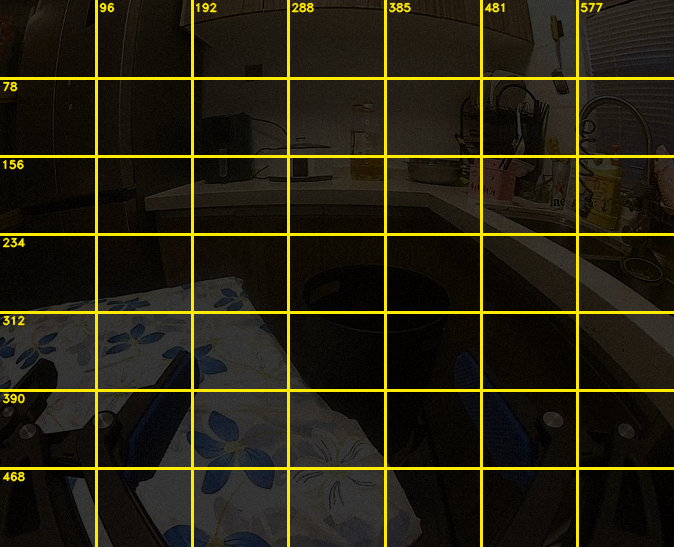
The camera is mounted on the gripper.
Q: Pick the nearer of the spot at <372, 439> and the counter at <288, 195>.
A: spot at <372, 439>
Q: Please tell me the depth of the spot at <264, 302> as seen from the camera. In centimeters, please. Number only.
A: 108.7
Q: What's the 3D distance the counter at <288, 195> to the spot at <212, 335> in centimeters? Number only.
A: 58.6
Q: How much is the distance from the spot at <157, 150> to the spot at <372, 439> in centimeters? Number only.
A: 115.9
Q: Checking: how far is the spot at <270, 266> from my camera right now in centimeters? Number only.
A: 103.6
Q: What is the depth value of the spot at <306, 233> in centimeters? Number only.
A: 99.6
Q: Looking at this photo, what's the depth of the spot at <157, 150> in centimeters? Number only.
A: 96.1
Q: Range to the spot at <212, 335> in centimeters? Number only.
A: 46.5
